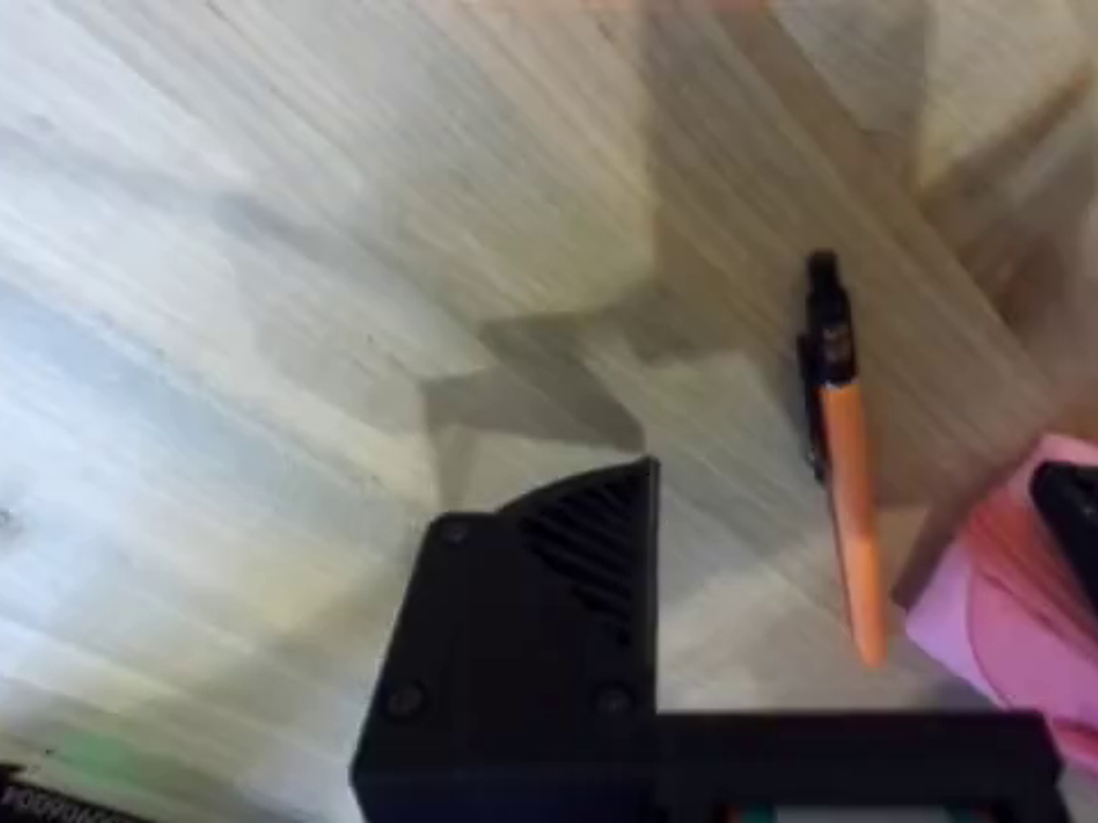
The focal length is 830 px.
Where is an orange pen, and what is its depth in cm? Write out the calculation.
Location: (829, 341)
Endpoints: (813, 462), (868, 455)
Size in the image = √((868 - 813)² + (462 - 455)²) = 55 px
True size ≈ 1.4 cm
Distance = focal length · true size / size in the image = 830 · 1.4 / 55 = 21.1 cm
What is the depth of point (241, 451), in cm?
19.4
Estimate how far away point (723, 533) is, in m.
0.233
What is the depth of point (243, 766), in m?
0.254
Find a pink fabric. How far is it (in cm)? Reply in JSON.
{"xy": [1000, 618], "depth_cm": 21.1}
